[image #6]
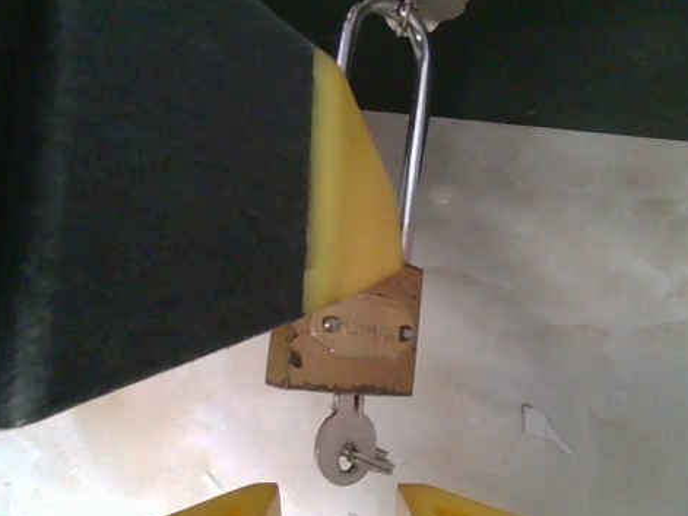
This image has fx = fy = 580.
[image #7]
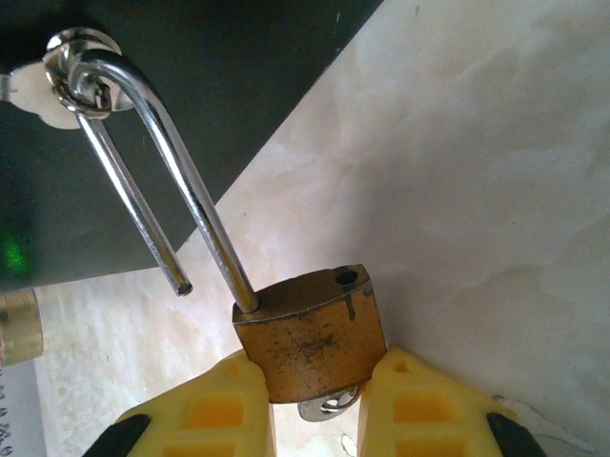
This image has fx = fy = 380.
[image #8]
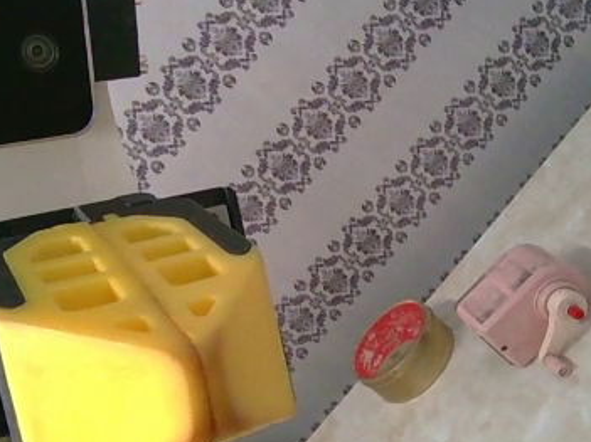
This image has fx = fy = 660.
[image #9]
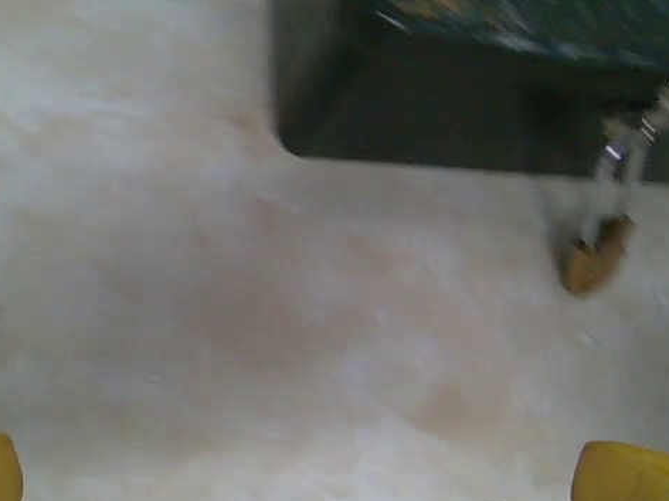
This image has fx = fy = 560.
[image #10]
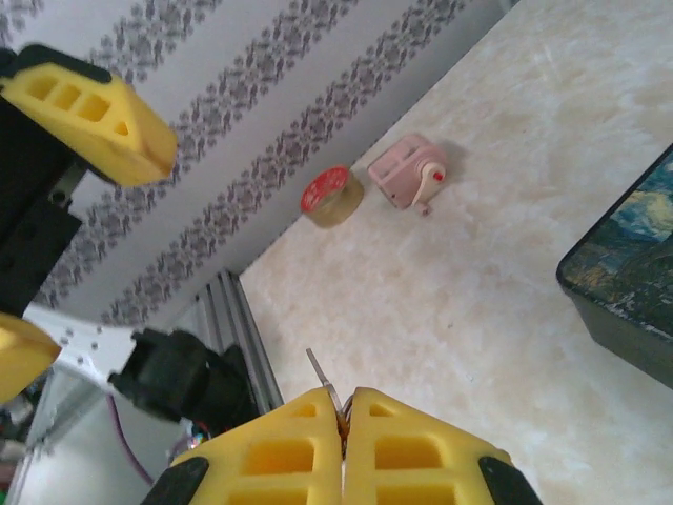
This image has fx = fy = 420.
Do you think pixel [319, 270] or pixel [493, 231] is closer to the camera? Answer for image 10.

Of the two, pixel [319, 270] and pixel [493, 231], the one nearest the camera is pixel [493, 231].

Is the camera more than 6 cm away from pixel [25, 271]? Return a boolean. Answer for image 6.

false

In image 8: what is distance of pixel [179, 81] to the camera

Pixel [179, 81] lies at roughly 70.1 cm from the camera.

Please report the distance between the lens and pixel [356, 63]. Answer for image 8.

Looking through the camera, pixel [356, 63] is about 74.7 cm away.

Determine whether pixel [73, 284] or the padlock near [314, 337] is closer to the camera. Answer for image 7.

Of the padlock near [314, 337] and pixel [73, 284], the one nearer the lens is the padlock near [314, 337].

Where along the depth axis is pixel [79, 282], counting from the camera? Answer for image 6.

The distance from the camera to pixel [79, 282] is 5.2 cm.

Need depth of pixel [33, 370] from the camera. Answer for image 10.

Measured from the camera, pixel [33, 370] is 12.8 cm away.

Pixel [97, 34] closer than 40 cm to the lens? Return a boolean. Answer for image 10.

false

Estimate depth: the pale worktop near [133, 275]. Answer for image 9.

The pale worktop near [133, 275] appears at a camera distance of 18.8 cm.

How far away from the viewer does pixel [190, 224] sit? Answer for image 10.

In camera coordinates, pixel [190, 224] has a depth of 71.8 cm.

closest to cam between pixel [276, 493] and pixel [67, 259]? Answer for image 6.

Between pixel [276, 493] and pixel [67, 259], the one that comes first in depth is pixel [67, 259].

